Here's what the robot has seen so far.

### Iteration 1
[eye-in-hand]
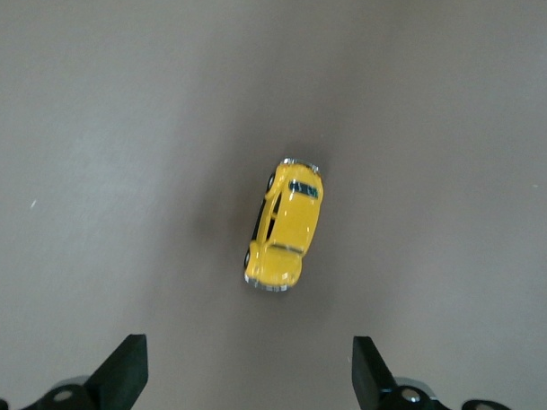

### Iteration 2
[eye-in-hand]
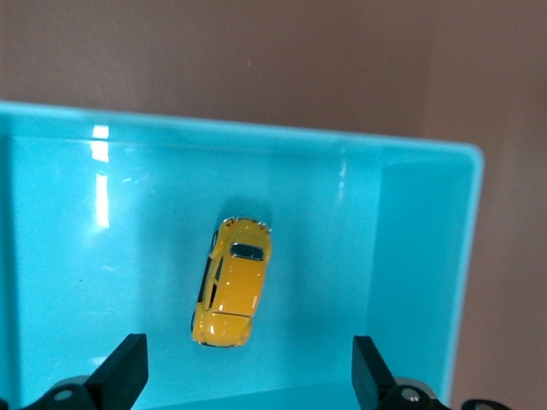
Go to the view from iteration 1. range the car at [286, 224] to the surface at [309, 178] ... 1.6 inches.
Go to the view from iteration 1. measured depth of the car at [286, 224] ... 10.8 inches.
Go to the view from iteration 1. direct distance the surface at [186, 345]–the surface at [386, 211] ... 8.7 inches.
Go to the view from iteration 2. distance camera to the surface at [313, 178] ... 11.5 inches.
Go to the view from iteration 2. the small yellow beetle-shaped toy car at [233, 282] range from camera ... 9.6 inches.
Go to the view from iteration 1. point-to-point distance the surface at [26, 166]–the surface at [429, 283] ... 14.7 inches.
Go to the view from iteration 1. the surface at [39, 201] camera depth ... 10.0 inches.
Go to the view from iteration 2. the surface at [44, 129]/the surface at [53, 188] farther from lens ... The surface at [53, 188].
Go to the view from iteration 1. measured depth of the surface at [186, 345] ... 11.6 inches.
